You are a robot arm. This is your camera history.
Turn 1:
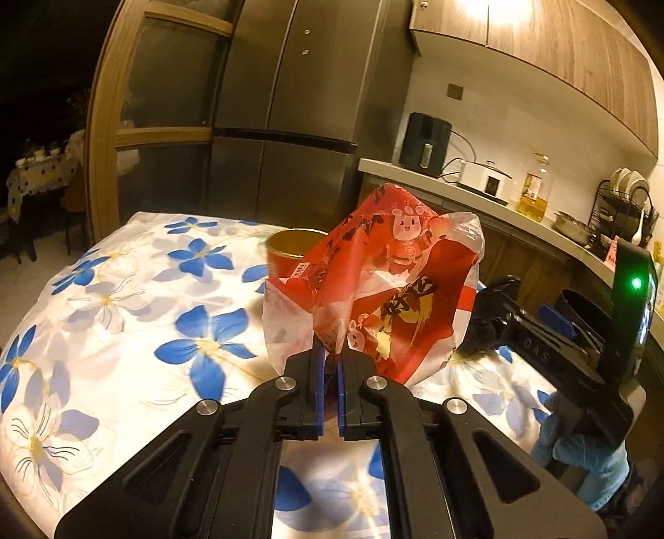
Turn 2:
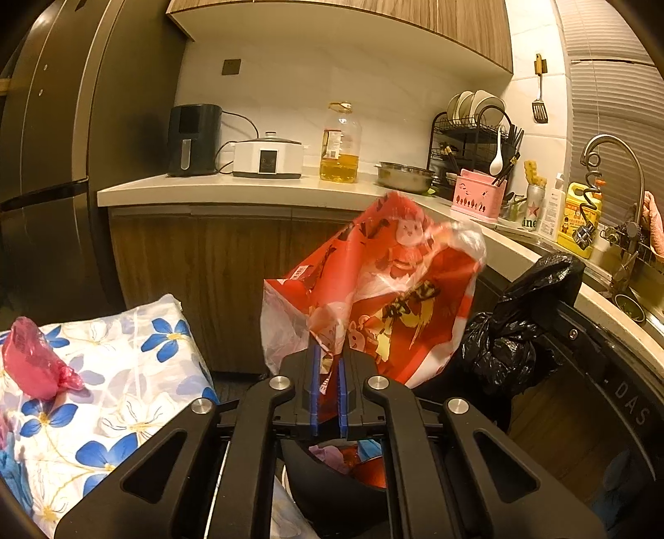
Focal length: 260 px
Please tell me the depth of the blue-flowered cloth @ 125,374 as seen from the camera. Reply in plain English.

From where the picture was taken, the blue-flowered cloth @ 125,374 is about 8.8 inches away.

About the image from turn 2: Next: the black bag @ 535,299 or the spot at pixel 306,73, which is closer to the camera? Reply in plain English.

In the comparison between the black bag @ 535,299 and the spot at pixel 306,73, the closer to the camera is the black bag @ 535,299.

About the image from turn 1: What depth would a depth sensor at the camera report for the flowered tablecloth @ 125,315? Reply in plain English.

The flowered tablecloth @ 125,315 sits 7.5 inches from the camera.

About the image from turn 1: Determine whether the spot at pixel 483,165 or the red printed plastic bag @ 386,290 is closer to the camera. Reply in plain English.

Of the spot at pixel 483,165 and the red printed plastic bag @ 386,290, nearest the camera position is the red printed plastic bag @ 386,290.

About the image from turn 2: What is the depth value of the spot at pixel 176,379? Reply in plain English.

The camera is separated from the spot at pixel 176,379 by 9.6 inches.

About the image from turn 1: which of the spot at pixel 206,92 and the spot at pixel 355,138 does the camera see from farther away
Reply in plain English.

From the camera's viewpoint, the farther of the spot at pixel 206,92 and the spot at pixel 355,138 is the spot at pixel 206,92.

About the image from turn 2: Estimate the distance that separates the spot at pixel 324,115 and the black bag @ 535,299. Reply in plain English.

The straight-line distance between the spot at pixel 324,115 and the black bag @ 535,299 is 47.5 inches.

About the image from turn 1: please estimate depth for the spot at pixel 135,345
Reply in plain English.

In camera coordinates, the spot at pixel 135,345 has a depth of 6.6 inches.

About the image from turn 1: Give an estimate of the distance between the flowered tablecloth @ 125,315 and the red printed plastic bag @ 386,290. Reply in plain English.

The red printed plastic bag @ 386,290 lies at a distance from the flowered tablecloth @ 125,315 of about 9.5 inches.

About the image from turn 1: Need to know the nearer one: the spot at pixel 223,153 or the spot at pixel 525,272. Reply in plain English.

Depth-wise, of the spot at pixel 223,153 and the spot at pixel 525,272, the nearer is the spot at pixel 525,272.

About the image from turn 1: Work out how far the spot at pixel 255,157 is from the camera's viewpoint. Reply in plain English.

The estimated depth of the spot at pixel 255,157 from the camera is 37.4 inches.

